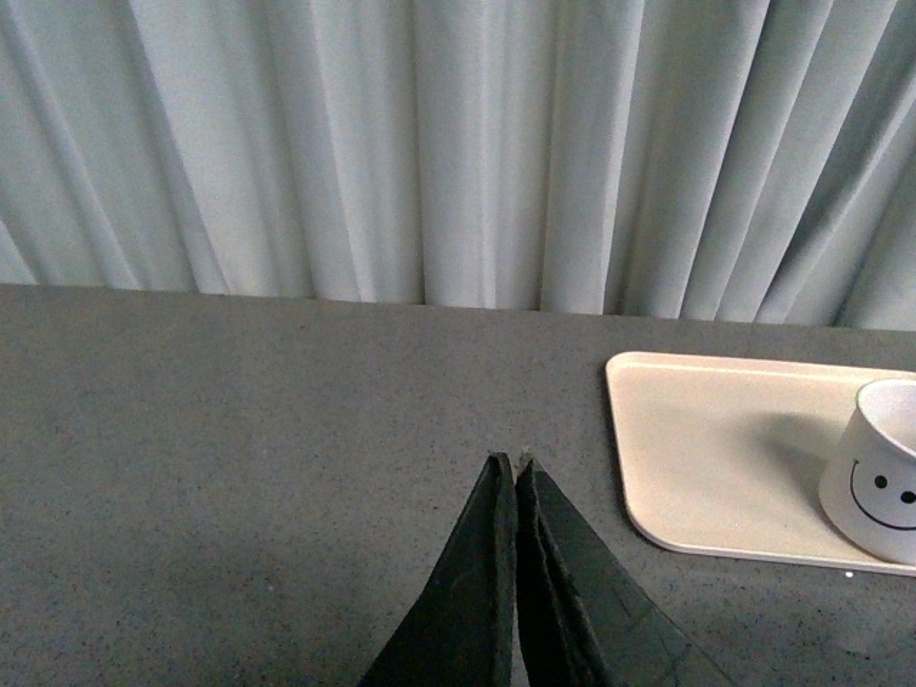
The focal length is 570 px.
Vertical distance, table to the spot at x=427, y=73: 24.7 centimeters
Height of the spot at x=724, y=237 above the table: 10.4 centimeters
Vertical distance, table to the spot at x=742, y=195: 14.9 centimeters
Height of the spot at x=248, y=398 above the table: 0.0 centimeters
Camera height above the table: 29.2 centimeters
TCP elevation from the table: 22.2 centimeters
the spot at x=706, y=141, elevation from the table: 19.7 centimeters
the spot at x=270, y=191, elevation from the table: 12.5 centimeters
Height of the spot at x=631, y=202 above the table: 12.7 centimeters
